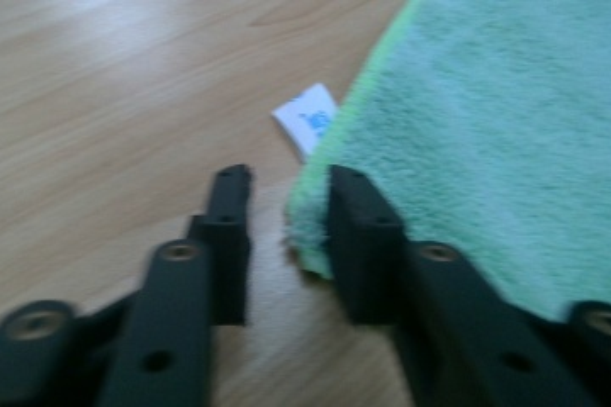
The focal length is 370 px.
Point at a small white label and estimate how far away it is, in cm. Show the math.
Location: (306, 114)
Edges: (289, 135), (335, 105)
Size in pixels = sqrt((335 - 289)^2 + (135 - 105)^2) = 55 px
Actual size: about 2.1 cm
Depth = focal length * actual size / size in pixels = 370 * 2.1 / 55 = 14.1 cm
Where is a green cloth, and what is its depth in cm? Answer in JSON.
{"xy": [477, 126], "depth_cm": 12.4}
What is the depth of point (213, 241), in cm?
7.8
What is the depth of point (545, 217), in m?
0.104
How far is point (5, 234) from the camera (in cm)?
10.7
